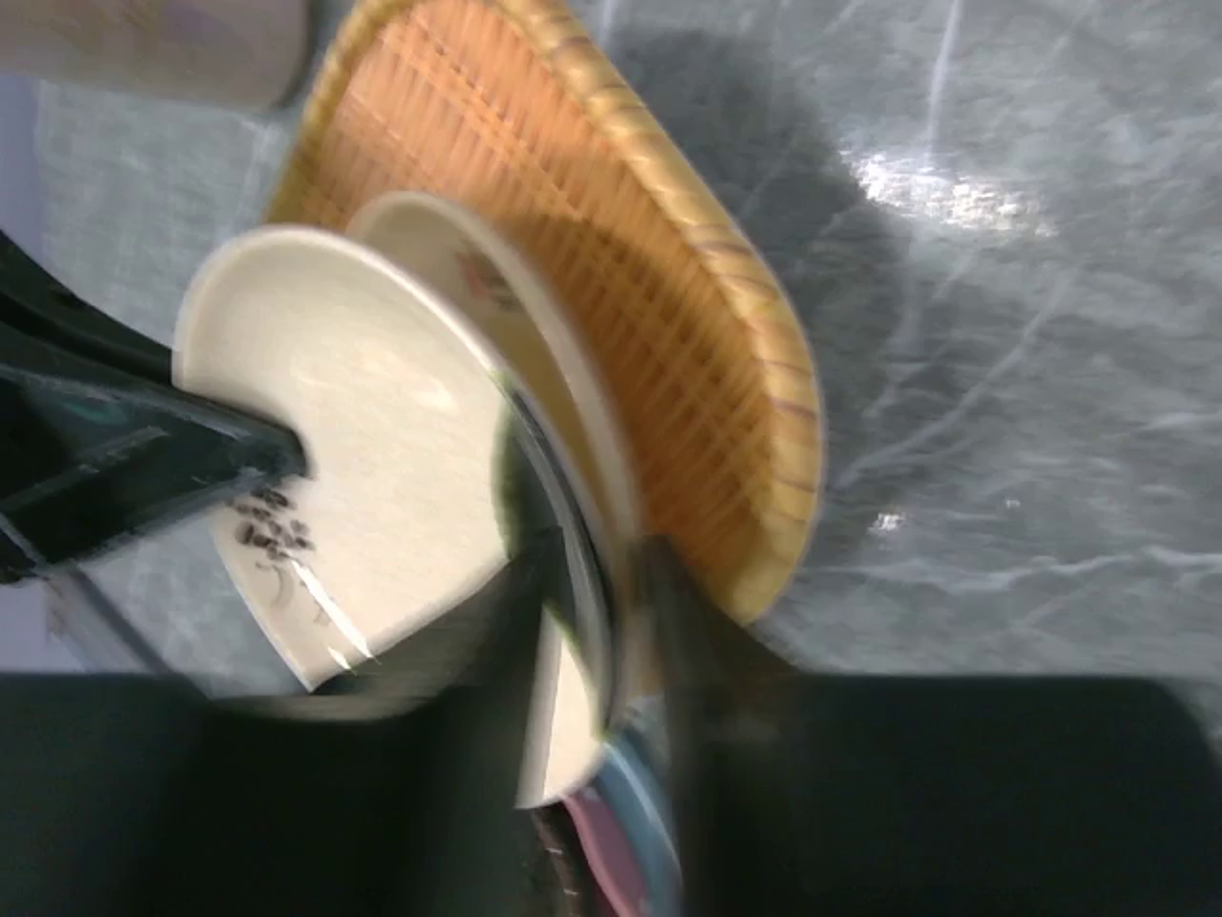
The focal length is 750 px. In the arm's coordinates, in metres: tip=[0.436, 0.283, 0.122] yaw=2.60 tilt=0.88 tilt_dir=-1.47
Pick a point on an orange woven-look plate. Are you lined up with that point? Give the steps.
Orange woven-look plate: pixel (482, 104)
Going straight down, the gripper lands at: (690, 508)
Gap right in the picture ≈ -0.069 m
Gap up in the picture ≈ 0.099 m
Picture right, in the arm's axes = (cos(yaw), sin(yaw)) = (cos(2.60), sin(2.60)) = (-0.857, 0.516)
Picture up, in the arm's axes = (-sin(yaw), cos(yaw)) = (-0.516, -0.857)
Move = gap right × picture right + gap up × picture up = -0.069 × (-0.857, 0.516) + 0.099 × (-0.516, -0.857) = (0.008, -0.120) m
Target = tip + move = (0.436, 0.283) + (0.008, -0.120) = (0.444, 0.163) m
Length of the move = √(0.008² + (-0.120)²) = 0.120 m
Lined up (within 0.02 m)? 0.120 ≥ 0.02, so no
